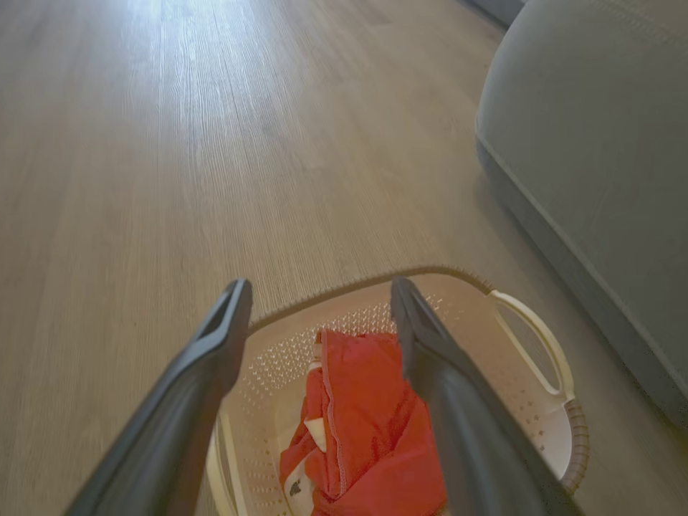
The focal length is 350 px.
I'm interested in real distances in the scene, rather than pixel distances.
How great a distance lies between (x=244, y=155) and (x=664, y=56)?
637 mm

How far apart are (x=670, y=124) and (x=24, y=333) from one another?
0.824 meters

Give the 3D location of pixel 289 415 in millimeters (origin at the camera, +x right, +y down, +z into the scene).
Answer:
(-65, 189, 424)

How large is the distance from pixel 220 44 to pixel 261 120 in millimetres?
415

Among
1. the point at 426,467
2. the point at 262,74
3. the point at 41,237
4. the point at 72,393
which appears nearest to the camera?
the point at 426,467

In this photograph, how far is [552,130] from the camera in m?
0.414

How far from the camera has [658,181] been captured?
0.315 metres

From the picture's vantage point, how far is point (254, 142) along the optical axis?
0.730 meters

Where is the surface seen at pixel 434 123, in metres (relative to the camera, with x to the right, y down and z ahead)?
(0.197, -0.294, 0.766)

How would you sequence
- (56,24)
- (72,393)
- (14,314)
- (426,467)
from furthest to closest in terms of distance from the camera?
1. (56,24)
2. (14,314)
3. (72,393)
4. (426,467)

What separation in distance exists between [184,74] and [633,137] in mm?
969

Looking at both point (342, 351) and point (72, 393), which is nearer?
point (342, 351)

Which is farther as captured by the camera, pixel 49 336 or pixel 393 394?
pixel 49 336

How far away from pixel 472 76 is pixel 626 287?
0.706m

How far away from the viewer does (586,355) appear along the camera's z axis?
477mm

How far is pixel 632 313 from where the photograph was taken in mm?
373

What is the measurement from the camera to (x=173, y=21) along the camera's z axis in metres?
1.086

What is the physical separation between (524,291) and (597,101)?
0.908 ft

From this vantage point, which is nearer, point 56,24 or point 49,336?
point 49,336

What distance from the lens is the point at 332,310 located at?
1.240ft

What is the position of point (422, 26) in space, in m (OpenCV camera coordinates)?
(0.236, -0.700, 1.034)

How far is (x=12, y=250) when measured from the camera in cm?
58.3

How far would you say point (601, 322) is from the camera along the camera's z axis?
1.449ft
